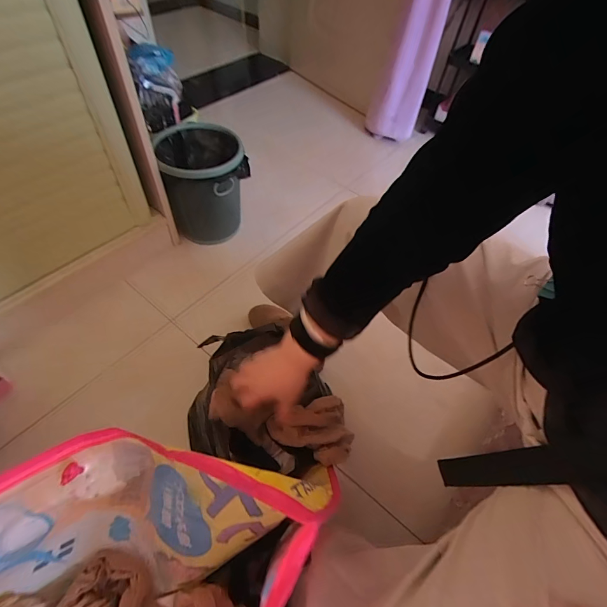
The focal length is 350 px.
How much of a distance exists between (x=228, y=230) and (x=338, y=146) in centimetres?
64.9

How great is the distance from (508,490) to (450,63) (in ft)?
5.25

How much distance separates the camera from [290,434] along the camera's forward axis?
0.56 meters

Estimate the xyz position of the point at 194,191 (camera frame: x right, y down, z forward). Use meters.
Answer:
(-0.284, -0.292, 0.921)

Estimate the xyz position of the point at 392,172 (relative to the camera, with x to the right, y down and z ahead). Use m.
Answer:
(0.358, -0.527, 1.426)

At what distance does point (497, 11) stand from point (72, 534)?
1.92 metres

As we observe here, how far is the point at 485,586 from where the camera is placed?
10.99 inches

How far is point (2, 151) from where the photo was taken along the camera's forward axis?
2.232 feet

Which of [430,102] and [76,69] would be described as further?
[430,102]

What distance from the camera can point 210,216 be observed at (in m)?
1.02

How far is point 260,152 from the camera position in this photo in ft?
4.16

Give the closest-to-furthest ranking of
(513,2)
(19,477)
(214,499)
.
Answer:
(214,499) → (19,477) → (513,2)

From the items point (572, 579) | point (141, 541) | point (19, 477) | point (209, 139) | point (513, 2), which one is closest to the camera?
point (572, 579)

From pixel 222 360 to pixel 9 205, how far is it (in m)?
0.55

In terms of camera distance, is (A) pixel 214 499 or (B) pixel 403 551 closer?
(A) pixel 214 499

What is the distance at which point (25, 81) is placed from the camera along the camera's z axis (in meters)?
0.64

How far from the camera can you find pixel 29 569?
0.45 metres

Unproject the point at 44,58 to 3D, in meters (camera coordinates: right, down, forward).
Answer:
(-0.460, -0.434, 0.628)

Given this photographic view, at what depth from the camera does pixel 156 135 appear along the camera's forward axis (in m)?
0.97

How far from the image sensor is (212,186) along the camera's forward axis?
92.6cm

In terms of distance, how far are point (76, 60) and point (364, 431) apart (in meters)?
0.98

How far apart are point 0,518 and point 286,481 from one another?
0.33 metres

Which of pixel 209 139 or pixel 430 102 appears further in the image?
pixel 430 102
